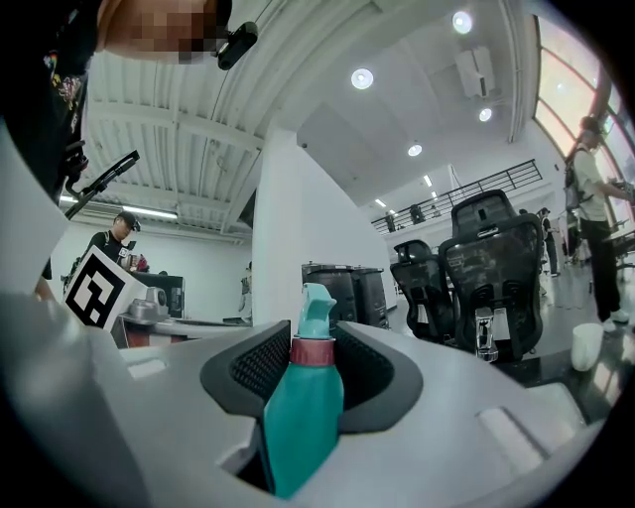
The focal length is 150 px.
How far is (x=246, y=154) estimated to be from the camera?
169.9 cm

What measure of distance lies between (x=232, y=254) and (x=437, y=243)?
644.8 centimetres

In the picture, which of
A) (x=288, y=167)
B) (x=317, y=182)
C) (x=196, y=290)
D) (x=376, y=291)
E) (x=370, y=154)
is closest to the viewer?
(x=288, y=167)

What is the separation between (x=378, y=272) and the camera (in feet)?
6.32

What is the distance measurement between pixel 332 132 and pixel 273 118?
156.14 inches

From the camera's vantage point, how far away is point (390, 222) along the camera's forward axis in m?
6.04

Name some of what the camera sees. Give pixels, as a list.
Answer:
- bottle (304,397)

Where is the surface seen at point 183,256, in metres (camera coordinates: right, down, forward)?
(-3.395, 0.140, 3.044)

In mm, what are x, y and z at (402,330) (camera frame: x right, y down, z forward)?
(1361, 1283, 2049)

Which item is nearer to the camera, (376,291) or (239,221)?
(376,291)

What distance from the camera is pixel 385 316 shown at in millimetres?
1757

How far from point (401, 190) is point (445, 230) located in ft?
10.44

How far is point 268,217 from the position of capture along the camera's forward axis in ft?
2.93

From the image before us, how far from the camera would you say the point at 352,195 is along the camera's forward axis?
698.4cm

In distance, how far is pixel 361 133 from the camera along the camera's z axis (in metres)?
4.12

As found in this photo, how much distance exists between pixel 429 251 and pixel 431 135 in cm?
558.4

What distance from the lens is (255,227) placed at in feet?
3.43

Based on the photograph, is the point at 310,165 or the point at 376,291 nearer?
the point at 376,291
